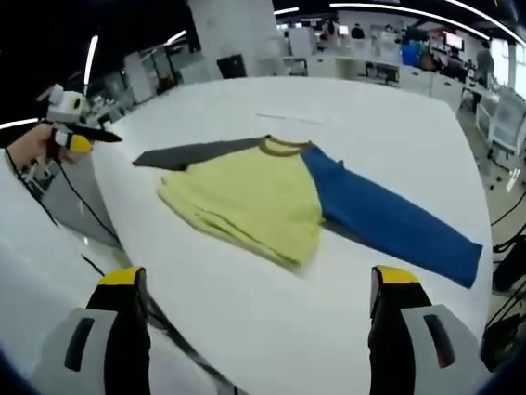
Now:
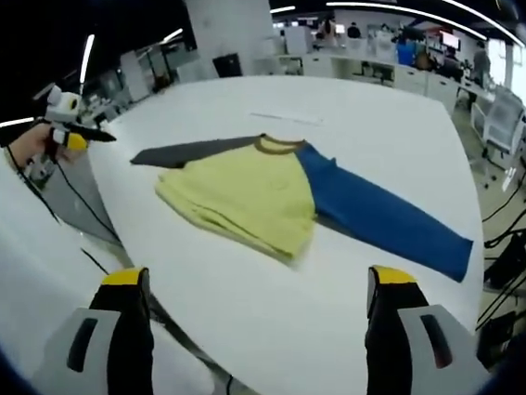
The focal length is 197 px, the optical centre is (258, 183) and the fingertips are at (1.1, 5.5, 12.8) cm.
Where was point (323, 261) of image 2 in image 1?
[330, 268]
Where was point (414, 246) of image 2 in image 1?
[424, 253]
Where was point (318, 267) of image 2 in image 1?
[325, 274]
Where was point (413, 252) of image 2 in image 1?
[423, 258]
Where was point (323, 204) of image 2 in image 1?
[330, 208]
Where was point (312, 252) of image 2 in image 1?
[319, 259]
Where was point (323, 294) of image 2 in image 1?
[330, 302]
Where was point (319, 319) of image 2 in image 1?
[325, 327]
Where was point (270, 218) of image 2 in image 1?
[275, 223]
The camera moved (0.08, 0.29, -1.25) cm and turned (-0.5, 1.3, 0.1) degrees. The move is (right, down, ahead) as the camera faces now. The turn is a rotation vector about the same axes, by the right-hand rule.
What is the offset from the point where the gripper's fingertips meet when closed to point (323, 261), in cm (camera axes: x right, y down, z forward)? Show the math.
Same point in image 1: (330, 268)
Lens distortion: too large to triangulate
Depth by eye ≈ 24.7 cm
Right of the camera ≈ 8.9 cm
Down from the camera ≈ 10.7 cm
Offset = (right, down, depth) - fingertips = (8.9, 10.7, 24.7) - (1.1, 5.5, 12.8) = (7.8, 5.2, 11.9) cm
Between the fingers? no
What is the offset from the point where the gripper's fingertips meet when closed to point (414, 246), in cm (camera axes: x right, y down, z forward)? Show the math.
Same point in image 1: (424, 253)
Lens distortion: too large to triangulate
Depth by eye ≈ 21.7 cm
Right of the camera ≈ 23.5 cm
Down from the camera ≈ 9.5 cm
Offset = (right, down, depth) - fingertips = (23.5, 9.5, 21.7) - (1.1, 5.5, 12.8) = (22.4, 4.0, 8.9) cm
Between the fingers? no
